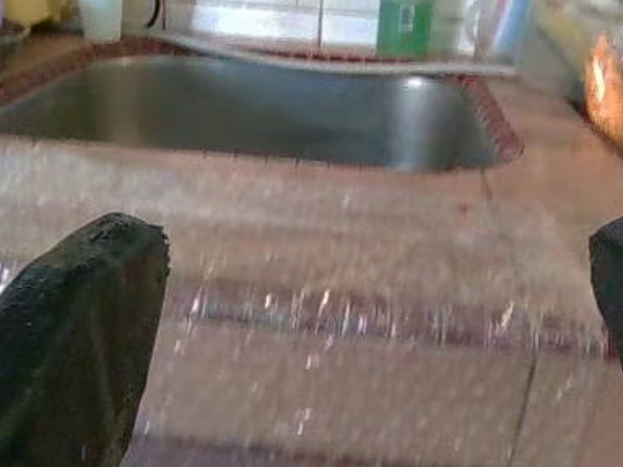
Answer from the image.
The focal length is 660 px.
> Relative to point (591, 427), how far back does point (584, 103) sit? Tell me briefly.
The difference in camera distance, point (584, 103) minus point (591, 427), is 30.7 centimeters.
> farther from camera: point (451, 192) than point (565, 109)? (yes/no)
no
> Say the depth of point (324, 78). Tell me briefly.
From the lens, point (324, 78) is about 69.4 centimeters away.
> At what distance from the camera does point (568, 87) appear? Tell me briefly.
In camera coordinates, point (568, 87) has a depth of 59.0 centimeters.
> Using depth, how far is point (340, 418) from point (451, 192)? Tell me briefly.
Going straight from point (340, 418) to point (451, 192) covers 15.4 centimeters.
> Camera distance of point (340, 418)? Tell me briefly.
Point (340, 418) is at a depth of 28.2 centimeters.
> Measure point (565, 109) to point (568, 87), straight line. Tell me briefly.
The distance of point (565, 109) from point (568, 87) is about 5.1 centimeters.
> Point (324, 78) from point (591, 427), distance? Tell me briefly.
The Euclidean distance from point (324, 78) to point (591, 427) measures 50.0 centimeters.
